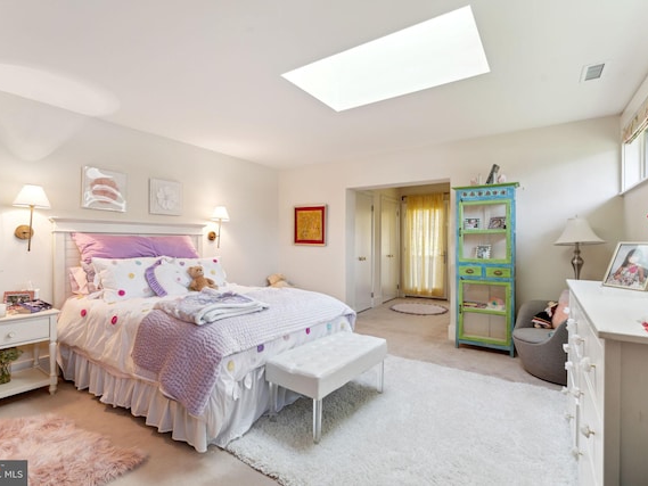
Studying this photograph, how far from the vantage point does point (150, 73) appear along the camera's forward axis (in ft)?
7.91

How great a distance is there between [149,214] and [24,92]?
4.94ft

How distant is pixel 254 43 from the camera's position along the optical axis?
2.07 m

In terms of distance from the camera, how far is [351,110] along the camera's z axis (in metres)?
3.17

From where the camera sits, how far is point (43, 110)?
2.88 m

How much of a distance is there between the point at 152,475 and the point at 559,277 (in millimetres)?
4041

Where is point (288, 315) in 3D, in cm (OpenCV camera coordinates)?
(-26, 54, 242)

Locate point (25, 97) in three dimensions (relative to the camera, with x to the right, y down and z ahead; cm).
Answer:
(-257, -125, 275)

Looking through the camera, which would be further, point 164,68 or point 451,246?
point 451,246

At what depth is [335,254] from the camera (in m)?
5.20

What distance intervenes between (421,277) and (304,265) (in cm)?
292

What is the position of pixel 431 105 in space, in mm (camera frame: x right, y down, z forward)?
(971, -1258, 3047)

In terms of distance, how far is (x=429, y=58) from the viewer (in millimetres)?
2632

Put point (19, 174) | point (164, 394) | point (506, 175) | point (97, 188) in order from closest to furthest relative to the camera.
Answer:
point (164, 394), point (19, 174), point (97, 188), point (506, 175)

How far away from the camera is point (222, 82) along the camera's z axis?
2558mm

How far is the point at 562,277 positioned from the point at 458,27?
279 centimetres

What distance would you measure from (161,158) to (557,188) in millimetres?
4463

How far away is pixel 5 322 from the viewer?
229 centimetres

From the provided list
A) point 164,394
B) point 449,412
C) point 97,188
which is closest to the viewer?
point 164,394

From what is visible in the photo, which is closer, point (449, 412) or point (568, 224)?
point (449, 412)

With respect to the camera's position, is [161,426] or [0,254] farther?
[0,254]

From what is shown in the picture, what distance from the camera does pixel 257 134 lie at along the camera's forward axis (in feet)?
12.5

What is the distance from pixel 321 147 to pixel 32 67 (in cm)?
291
